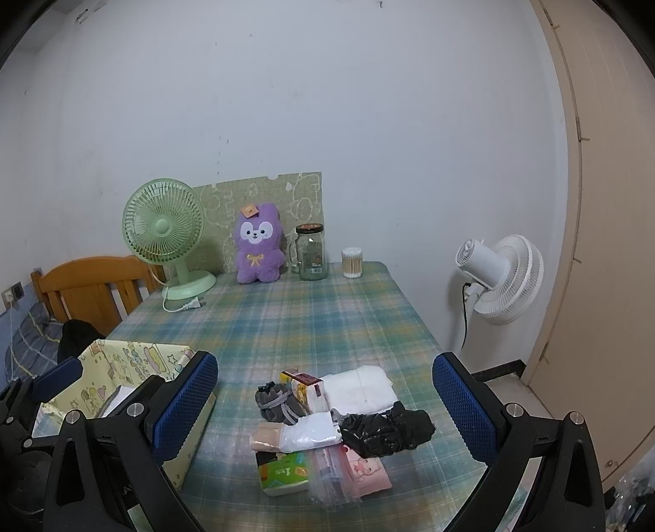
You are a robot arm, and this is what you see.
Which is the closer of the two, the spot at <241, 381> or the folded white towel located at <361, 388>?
The folded white towel located at <361, 388> is nearer.
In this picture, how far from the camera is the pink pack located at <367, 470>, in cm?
It's 19.8cm away.
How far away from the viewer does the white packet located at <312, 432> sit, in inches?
Somewhere near 8.5in.
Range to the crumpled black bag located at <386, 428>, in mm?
The crumpled black bag located at <386, 428> sits about 222mm away.
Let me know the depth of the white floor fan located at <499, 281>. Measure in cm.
The depth is 63.1cm.
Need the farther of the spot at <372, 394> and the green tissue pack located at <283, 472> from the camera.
The spot at <372, 394>, I'd say.
